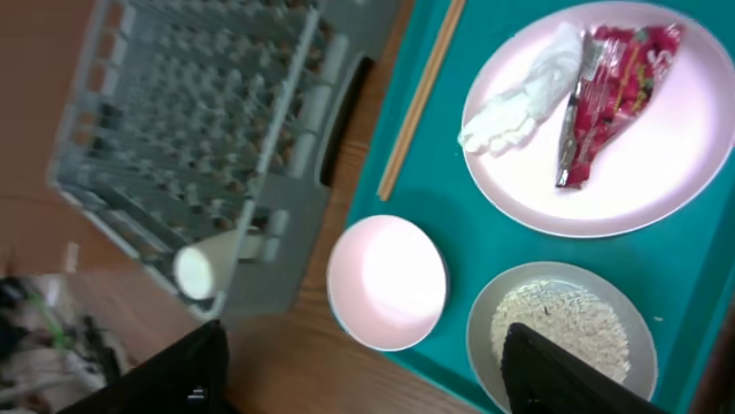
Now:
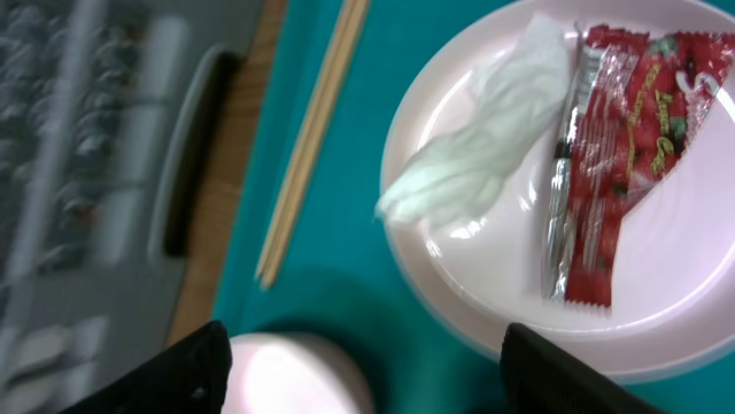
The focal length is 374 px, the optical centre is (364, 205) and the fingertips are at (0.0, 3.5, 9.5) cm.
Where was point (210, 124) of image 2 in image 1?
[351, 104]
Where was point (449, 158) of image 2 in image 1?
[501, 106]
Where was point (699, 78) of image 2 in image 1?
[661, 53]
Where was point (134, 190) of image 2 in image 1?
[311, 137]
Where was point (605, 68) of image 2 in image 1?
[606, 51]
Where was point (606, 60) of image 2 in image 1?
[607, 47]
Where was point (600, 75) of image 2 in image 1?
[603, 56]
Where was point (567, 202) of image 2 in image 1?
[573, 130]
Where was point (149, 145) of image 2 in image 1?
[321, 110]
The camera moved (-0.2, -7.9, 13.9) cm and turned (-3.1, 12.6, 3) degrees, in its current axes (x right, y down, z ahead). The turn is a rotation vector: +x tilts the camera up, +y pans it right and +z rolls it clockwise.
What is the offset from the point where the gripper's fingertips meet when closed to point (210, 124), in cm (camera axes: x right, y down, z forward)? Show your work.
In image 1: (351, 104)
Lens distortion: small
Without the rotation = (351, 104) rotated by (3.1, -12.6, -3) degrees = (260, 81)
Shift in x = 260 - 210 = 50 px
Pixels from centre = 260 - 364 = -104 px
Depth = (focal length × move right - pixels from centre × move ahead) / shift = (374 × (-0.2) - (-104) × 13.9) / 50 = (-74.8 - (-1445.6)) / 50 = 1370.8 / 50 = 27.4 cm
Right of the camera = (x - centre x) × depth / focal length = (210 - 364) × 27.4 / 374 = -11.3 cm
Down from the camera = (y - centre y) × depth / focal length = (124 - 205) × 27.4 / 374 = -5.9 cm
From the fingertips = (right, down, depth) - fingertips = (-11.3, -5.9, 27.4) - (0.0, 3.5, 9.5) = (-11.3, -9.4, 17.9) cm
Between the fingers? no
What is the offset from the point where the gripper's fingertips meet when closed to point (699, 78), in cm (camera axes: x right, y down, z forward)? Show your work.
In image 1: (661, 53)
Lens distortion: small
Without the rotation = (661, 53) rotated by (3.1, -12.6, -3) degrees = (543, 39)
Shift in x = 543 - 699 = -156 px
Pixels from centre = 543 - 364 = 179 px
Depth = (focal length × move right - pixels from centre × move ahead) / shift = (374 × (-0.2) - 179 × 13.9) / (-156) = (-74.8 - 2488.1) / (-156) = -2562.9 / (-156) = 16.4 cm
Right of the camera ≈ 14.9 cm
Down from the camera ≈ -5.6 cm
From the fingertips = (right, down, depth) - fingertips = (14.9, -5.6, 16.4) - (0.0, 3.5, 9.5) = (14.9, -9.1, 6.9) cm
Between the fingers? no
